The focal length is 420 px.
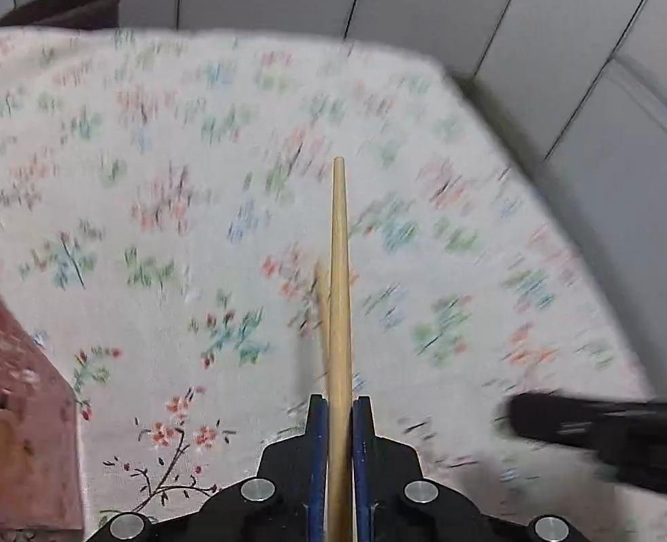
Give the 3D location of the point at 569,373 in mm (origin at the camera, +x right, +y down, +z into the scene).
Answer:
(152, 63, 234)

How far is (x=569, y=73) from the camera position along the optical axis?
2.432ft

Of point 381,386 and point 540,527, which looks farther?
point 381,386

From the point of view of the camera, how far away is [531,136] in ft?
2.946

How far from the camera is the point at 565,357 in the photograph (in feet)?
0.793

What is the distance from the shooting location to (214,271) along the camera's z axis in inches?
8.92

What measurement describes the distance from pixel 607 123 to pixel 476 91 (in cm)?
49.0

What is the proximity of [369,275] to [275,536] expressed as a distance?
0.192m

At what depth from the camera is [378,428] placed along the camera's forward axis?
0.193m

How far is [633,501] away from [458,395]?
0.477 feet

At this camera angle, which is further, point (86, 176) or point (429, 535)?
point (86, 176)

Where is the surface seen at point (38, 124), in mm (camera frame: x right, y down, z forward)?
(-240, -126, 266)

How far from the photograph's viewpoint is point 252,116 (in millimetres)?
317

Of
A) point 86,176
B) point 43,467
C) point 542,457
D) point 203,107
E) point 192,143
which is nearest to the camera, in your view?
point 43,467

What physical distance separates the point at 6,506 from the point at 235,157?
254mm

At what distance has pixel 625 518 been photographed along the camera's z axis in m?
0.176

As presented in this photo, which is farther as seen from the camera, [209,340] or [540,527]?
[209,340]

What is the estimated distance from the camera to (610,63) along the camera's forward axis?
62.5cm

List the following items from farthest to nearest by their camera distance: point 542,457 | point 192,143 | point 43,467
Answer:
point 192,143 > point 542,457 > point 43,467

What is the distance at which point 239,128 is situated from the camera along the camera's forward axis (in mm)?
304

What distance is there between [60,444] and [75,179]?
18.2 centimetres

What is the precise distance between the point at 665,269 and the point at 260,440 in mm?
734

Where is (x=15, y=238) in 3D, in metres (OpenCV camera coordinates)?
(-0.197, -0.025, 0.205)
